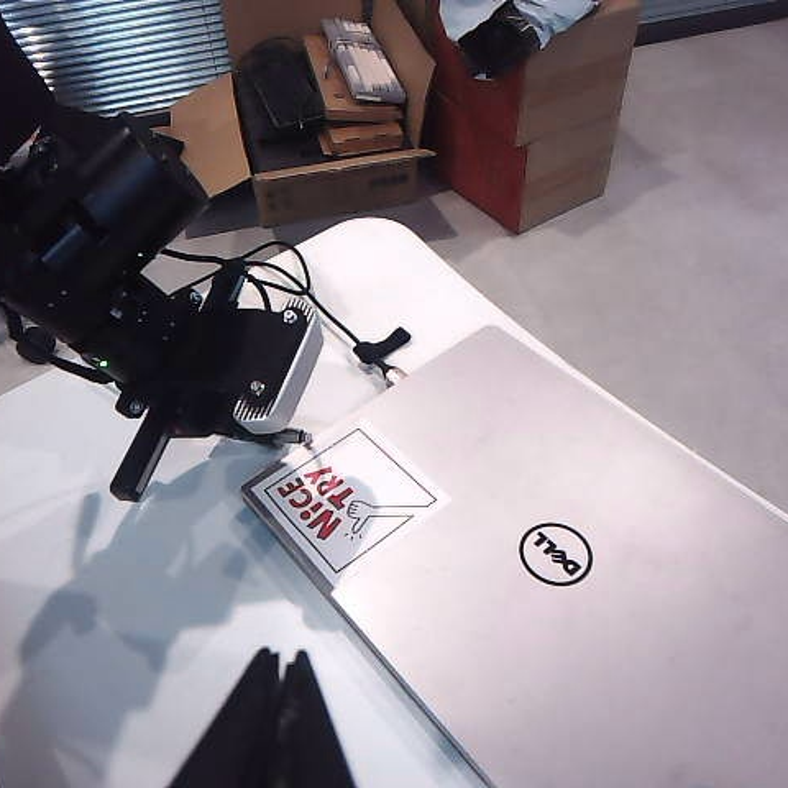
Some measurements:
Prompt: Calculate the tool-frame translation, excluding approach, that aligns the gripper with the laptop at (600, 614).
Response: 135 mm to the right, then 230 mm down

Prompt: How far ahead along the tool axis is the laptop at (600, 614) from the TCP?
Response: 220 mm

